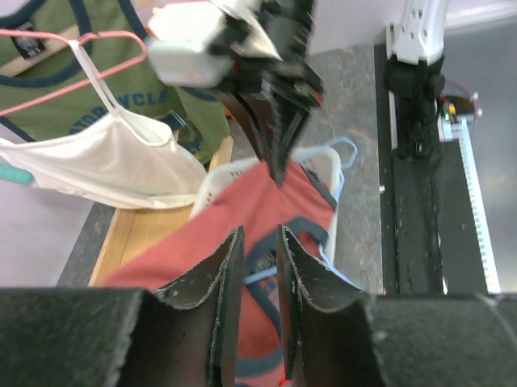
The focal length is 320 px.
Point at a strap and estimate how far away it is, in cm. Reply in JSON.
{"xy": [90, 70], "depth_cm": 36.5}
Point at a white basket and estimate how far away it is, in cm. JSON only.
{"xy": [325, 163], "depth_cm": 52.1}
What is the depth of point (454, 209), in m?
0.50
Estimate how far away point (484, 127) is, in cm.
55.4
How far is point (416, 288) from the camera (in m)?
0.46
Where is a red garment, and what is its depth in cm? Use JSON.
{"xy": [254, 203], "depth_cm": 31.0}
